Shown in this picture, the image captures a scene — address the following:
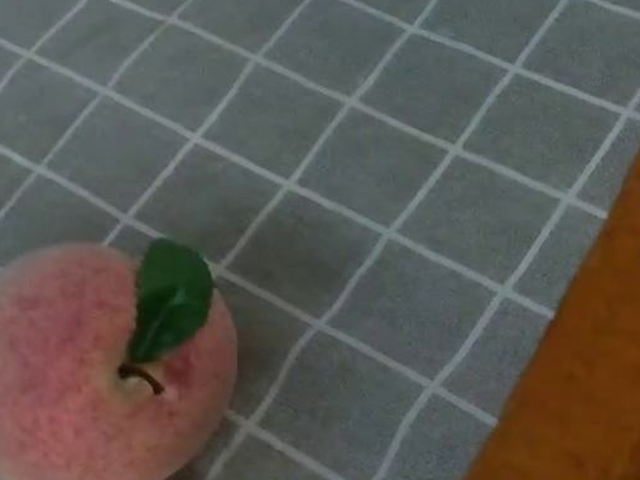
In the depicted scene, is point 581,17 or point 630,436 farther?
point 581,17

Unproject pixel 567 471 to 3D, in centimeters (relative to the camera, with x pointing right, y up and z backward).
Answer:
(2.2, -2.1, -10.3)

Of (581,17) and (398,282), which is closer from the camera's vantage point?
(398,282)

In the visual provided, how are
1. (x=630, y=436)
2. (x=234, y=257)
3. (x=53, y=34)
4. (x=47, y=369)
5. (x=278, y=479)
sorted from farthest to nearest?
1. (x=53, y=34)
2. (x=234, y=257)
3. (x=278, y=479)
4. (x=47, y=369)
5. (x=630, y=436)

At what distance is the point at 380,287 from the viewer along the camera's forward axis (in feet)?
1.277

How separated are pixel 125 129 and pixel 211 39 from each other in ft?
0.166

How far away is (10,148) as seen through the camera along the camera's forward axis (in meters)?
0.490

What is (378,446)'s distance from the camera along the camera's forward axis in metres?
0.359

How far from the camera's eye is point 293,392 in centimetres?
38.1

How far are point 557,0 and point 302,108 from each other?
0.348 feet

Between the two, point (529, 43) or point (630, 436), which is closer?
point (630, 436)

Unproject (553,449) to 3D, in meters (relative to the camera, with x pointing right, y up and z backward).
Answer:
(0.021, -0.019, -0.105)

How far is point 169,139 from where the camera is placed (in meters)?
0.460

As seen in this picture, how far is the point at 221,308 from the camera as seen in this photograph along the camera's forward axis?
362 mm

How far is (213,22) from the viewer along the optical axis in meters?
0.486

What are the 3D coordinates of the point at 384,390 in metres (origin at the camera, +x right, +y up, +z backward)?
(0.020, -0.048, -0.369)

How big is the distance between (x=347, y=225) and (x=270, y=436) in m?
0.079

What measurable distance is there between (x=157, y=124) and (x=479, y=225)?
0.480ft

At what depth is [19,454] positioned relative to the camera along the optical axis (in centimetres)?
33.7

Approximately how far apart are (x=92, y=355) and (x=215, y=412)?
0.044 metres

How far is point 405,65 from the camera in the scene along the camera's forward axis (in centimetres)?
43.8

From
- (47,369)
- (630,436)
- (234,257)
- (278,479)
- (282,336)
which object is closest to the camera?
(630,436)
